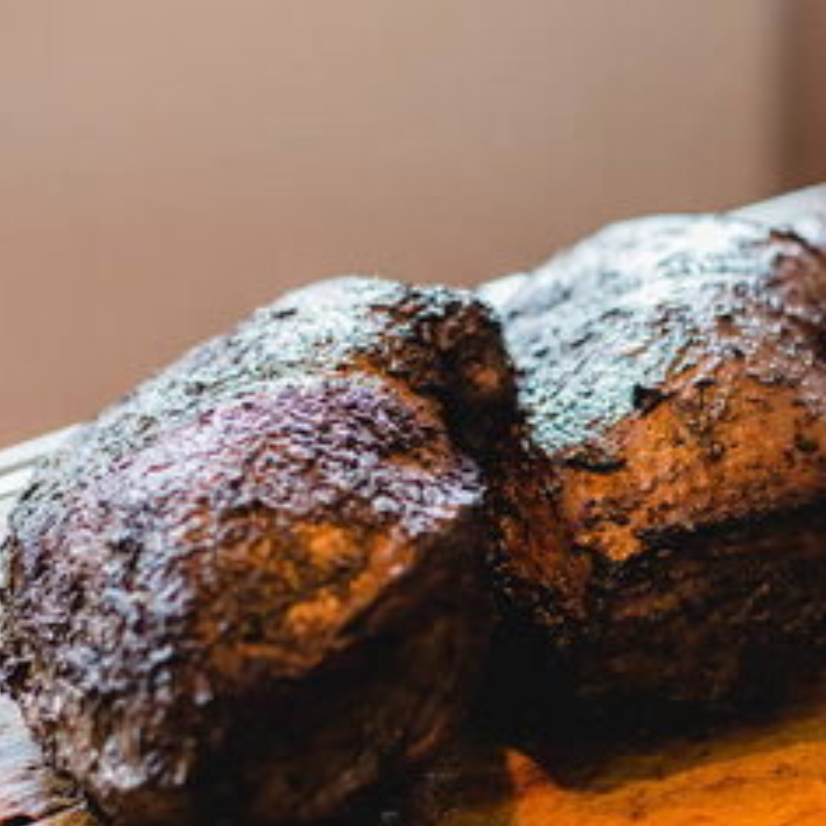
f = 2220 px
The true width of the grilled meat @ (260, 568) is 170 millimetres.
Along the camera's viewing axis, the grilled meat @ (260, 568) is 588 millimetres out.
